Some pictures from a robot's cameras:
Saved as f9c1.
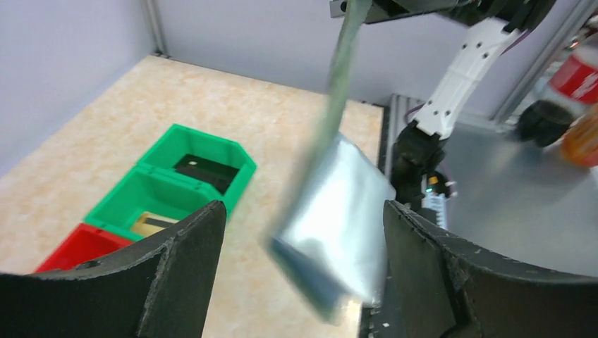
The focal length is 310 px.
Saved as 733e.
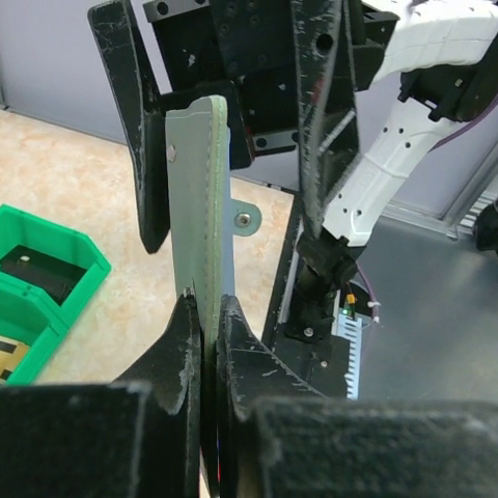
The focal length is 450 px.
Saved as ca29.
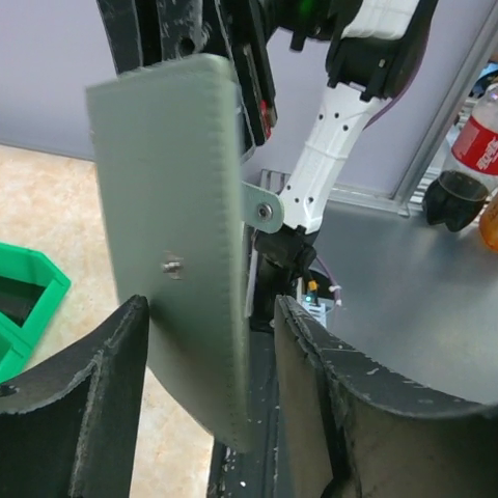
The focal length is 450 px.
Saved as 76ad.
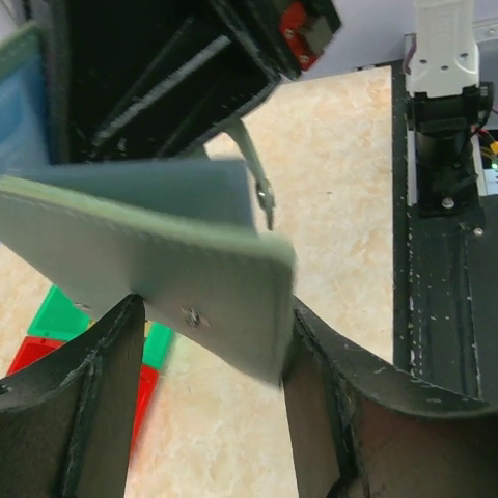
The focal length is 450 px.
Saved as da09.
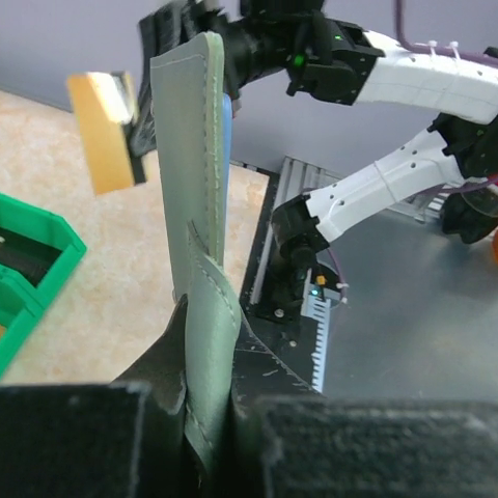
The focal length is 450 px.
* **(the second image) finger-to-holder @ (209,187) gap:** 5 cm
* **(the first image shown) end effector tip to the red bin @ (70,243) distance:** 44 cm
